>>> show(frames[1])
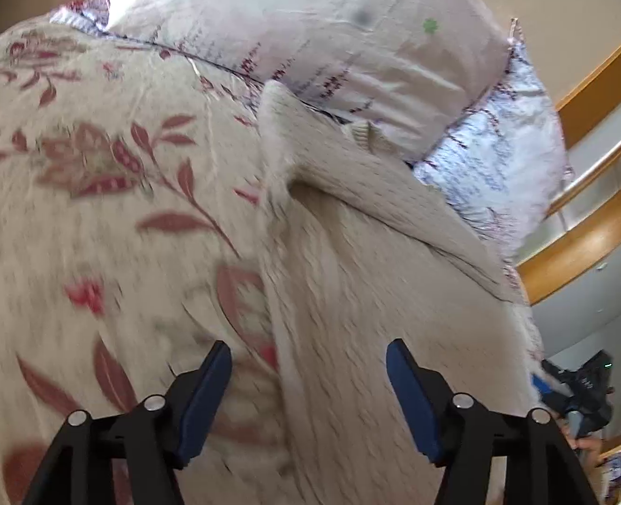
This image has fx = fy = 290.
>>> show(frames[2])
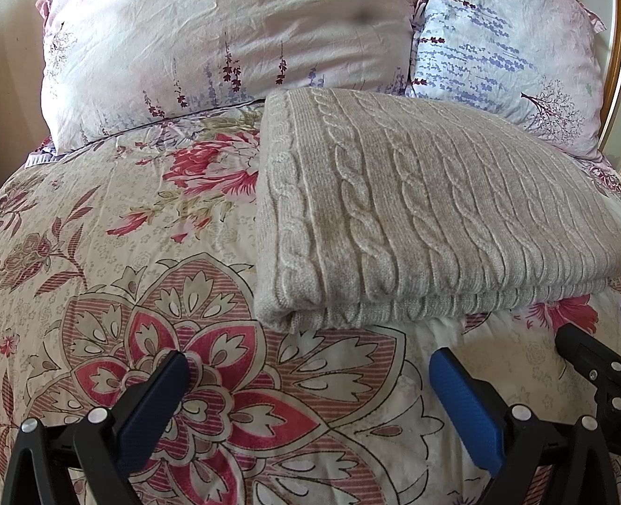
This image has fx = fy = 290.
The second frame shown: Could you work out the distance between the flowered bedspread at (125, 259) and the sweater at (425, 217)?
About 0.166 metres.
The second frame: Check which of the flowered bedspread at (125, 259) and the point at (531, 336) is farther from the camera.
The flowered bedspread at (125, 259).
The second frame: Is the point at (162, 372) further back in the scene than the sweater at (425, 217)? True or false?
False.
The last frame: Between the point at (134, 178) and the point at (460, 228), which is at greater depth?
The point at (134, 178).
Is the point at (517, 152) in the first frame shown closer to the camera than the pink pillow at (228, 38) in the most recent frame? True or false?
False.
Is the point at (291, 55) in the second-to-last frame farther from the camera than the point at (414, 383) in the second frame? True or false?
True.
